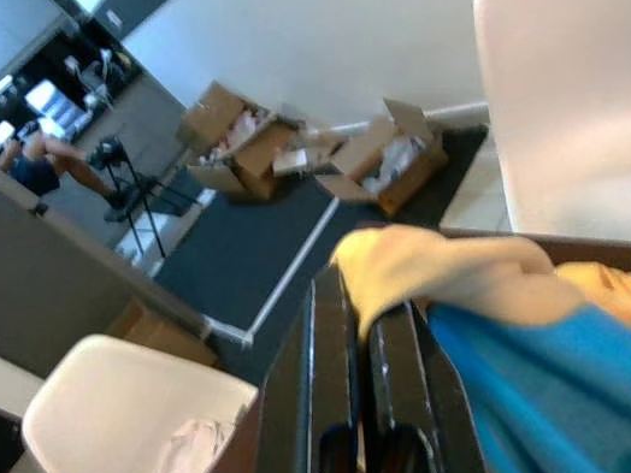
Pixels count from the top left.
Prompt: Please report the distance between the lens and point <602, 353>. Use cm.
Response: Roughly 10.0 centimeters.

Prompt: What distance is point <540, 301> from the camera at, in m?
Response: Close to 0.104 meters.

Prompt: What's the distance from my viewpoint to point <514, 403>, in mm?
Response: Depth: 102 millimeters.

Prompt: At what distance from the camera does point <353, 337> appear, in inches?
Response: The camera is 3.3 inches from point <353, 337>.

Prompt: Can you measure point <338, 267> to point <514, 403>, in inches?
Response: It's about 1.8 inches.

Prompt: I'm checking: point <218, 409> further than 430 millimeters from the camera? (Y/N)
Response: Y

